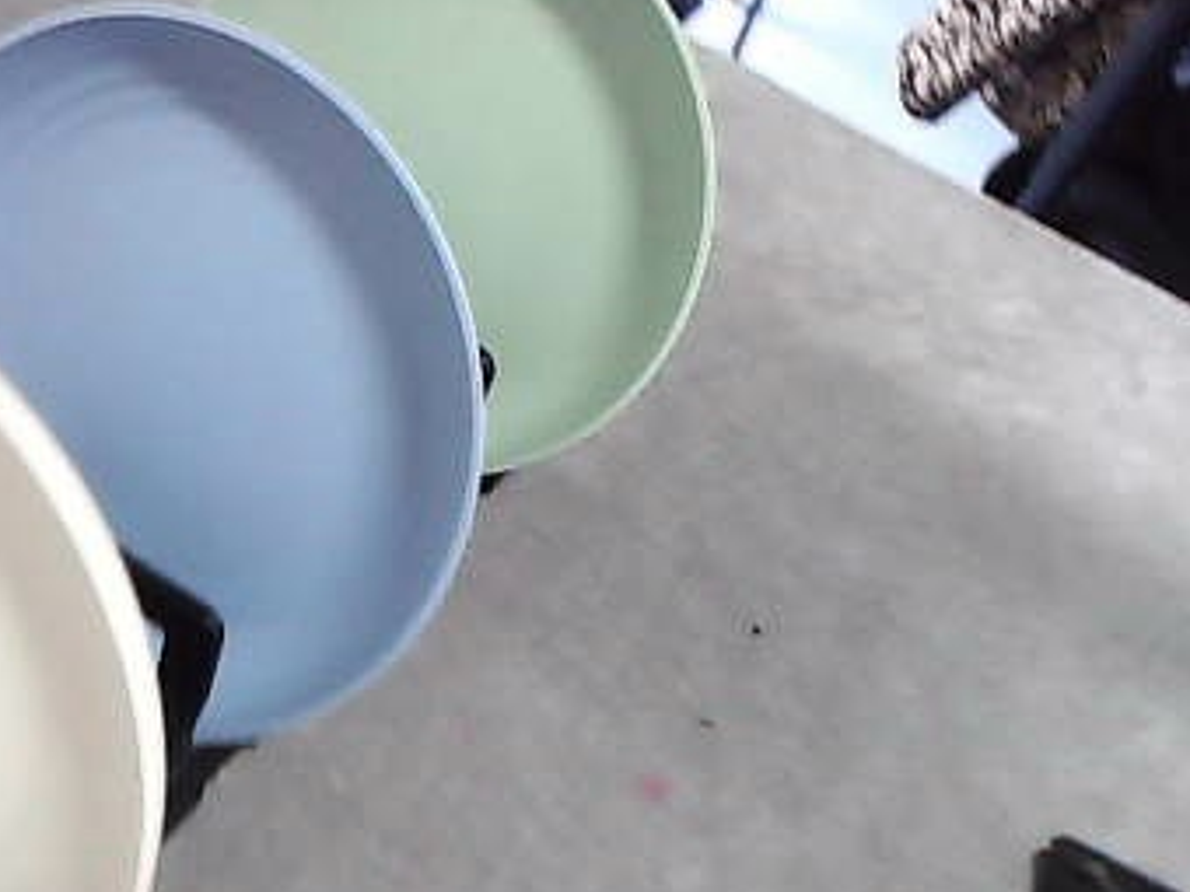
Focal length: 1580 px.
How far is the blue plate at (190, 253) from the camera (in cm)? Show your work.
Physical size ≈ 20.1 cm
Opposite edges: (8, 40), (423, 625)
Size in pixels = √((423 - 8)² + (625 - 40)²) = 717 px
Depth = focal length · physical size / size in pixels = 1580 · 20.1 / 717 = 44.3 cm
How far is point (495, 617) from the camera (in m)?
0.554
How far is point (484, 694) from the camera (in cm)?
53.0
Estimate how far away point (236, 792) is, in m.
0.481
